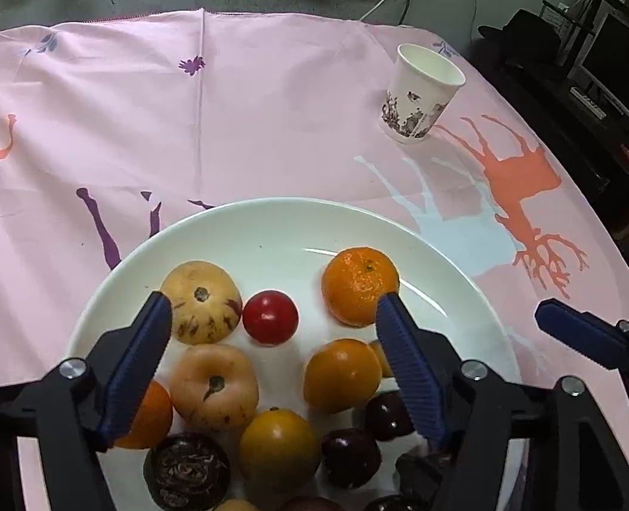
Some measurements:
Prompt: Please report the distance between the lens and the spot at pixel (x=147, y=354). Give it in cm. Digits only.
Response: 9.1

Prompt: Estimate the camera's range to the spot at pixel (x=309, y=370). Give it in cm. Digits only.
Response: 17.8

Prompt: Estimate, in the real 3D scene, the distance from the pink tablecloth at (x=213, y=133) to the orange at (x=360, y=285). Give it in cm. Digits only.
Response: 19.3

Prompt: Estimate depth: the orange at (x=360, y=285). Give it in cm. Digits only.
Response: 20.2

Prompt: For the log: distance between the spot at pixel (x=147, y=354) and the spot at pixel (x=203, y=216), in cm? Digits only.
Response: 13.1

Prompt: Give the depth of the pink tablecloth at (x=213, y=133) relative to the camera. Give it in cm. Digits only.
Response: 29.9

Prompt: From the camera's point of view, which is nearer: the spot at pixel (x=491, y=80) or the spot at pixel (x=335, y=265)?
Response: spot at pixel (x=335, y=265)

